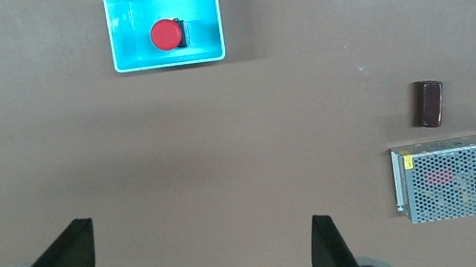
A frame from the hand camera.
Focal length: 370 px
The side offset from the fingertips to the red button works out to 6.6 cm to the left.
